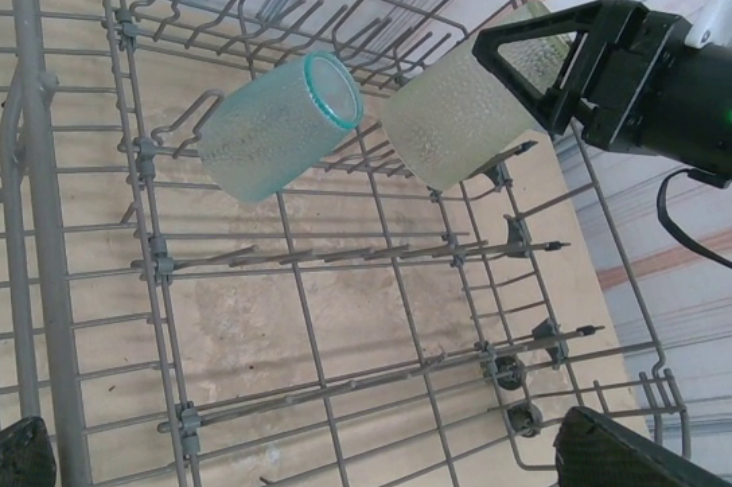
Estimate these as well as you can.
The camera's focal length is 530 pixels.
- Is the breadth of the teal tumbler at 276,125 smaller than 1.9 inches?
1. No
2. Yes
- 1.
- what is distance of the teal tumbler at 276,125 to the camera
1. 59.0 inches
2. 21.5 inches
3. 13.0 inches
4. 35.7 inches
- 3.
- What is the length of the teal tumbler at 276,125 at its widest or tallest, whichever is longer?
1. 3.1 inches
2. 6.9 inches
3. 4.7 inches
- 3.
